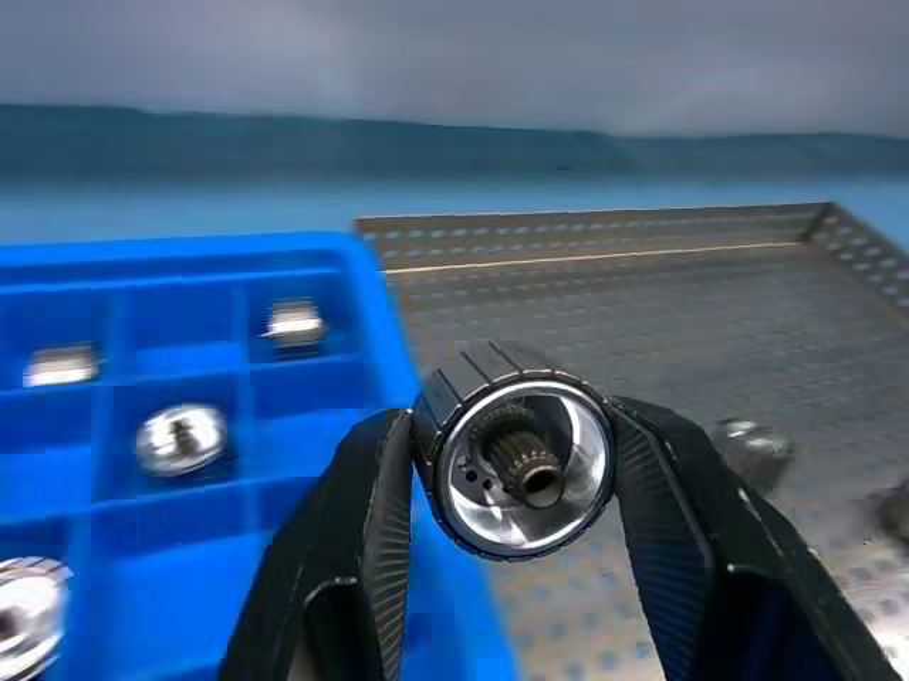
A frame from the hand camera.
the metal roller @ 513,433 width across (cm): 3
